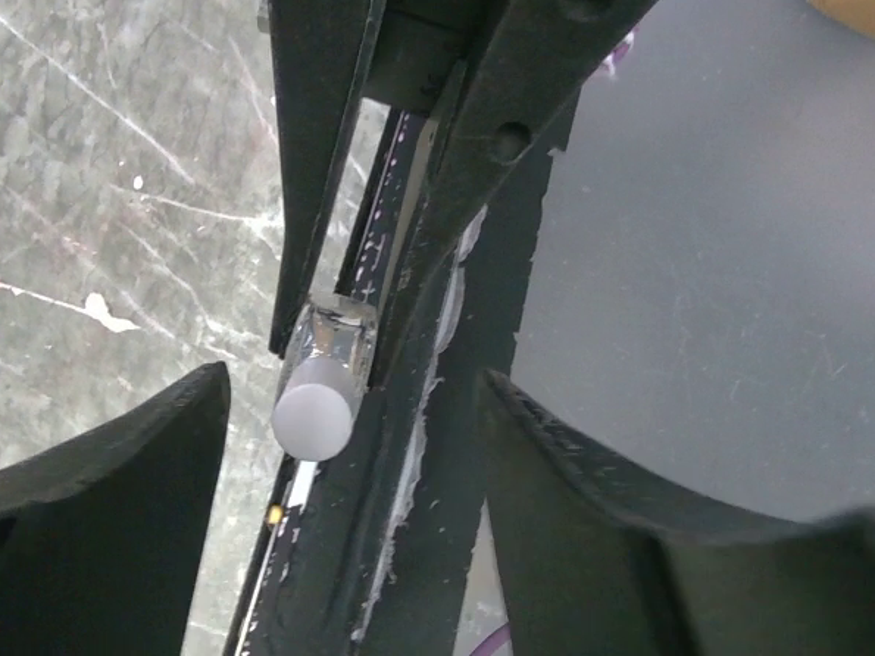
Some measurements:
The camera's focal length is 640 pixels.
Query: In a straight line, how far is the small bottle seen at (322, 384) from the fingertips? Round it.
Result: roughly 1 centimeter
